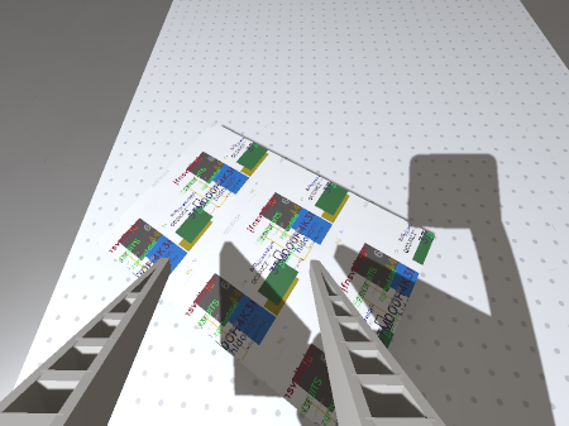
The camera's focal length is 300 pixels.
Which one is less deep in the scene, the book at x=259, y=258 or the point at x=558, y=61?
The book at x=259, y=258

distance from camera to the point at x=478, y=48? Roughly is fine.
0.31 metres

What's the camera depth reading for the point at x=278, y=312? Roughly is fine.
0.18 metres

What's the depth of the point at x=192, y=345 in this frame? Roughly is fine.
0.19 metres

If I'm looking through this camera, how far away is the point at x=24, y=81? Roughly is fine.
0.29 metres

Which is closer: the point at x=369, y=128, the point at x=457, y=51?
The point at x=369, y=128

